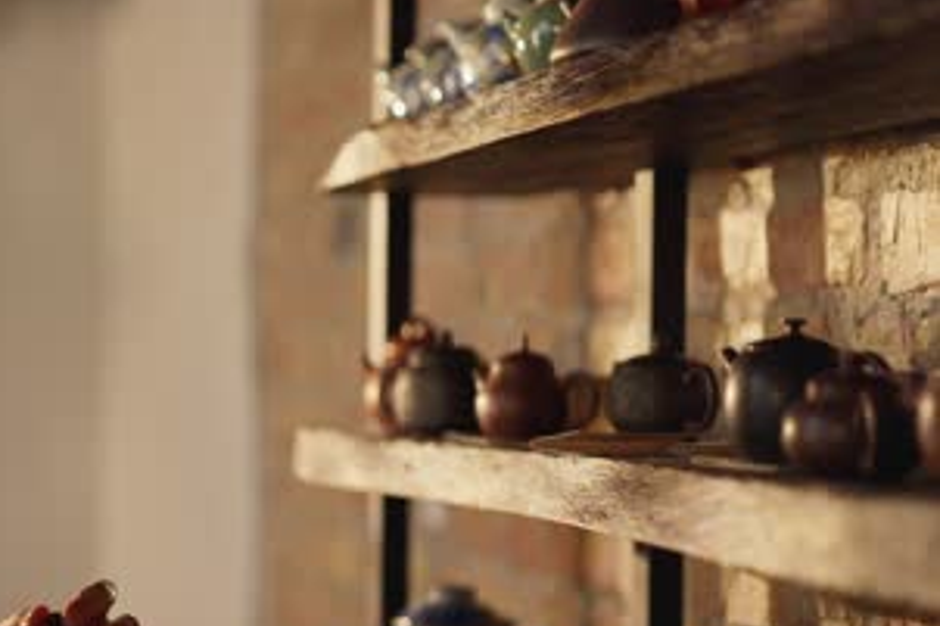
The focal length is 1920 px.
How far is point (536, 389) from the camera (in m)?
1.72
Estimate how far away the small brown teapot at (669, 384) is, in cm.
151.3
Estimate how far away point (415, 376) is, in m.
1.86
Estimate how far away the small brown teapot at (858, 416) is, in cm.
110.4
